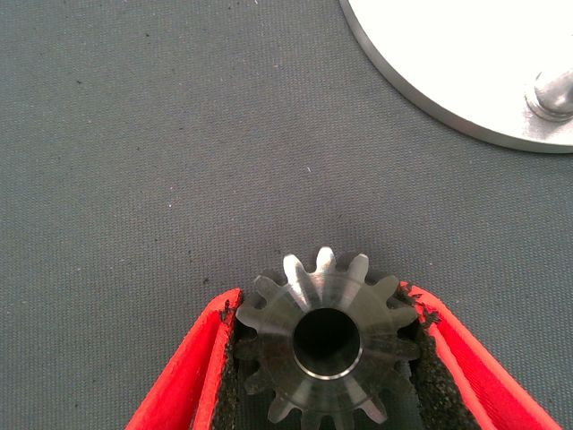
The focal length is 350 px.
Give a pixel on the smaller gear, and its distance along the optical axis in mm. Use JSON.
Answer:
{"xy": [327, 344], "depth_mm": 79}

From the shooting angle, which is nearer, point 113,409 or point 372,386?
point 372,386

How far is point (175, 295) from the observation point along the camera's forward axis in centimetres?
10.1

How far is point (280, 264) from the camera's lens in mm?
100

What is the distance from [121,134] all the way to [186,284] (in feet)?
0.167

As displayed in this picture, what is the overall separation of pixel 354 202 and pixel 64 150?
91mm

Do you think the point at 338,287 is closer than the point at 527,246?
Yes

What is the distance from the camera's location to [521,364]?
9.8cm

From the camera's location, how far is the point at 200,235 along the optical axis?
0.104 metres

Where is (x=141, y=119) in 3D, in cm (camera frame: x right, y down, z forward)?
(-4.8, -2.9, 10.8)

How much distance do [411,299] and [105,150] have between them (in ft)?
0.324

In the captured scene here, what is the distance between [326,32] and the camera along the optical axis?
0.361 ft

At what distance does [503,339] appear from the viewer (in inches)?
3.88

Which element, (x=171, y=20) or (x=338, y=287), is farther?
(x=171, y=20)

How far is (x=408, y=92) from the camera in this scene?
102mm

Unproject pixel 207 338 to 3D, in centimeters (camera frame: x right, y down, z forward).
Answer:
(-1.9, 2.8, 7.6)

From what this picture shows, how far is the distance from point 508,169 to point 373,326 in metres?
0.068

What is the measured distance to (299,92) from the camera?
0.109 metres
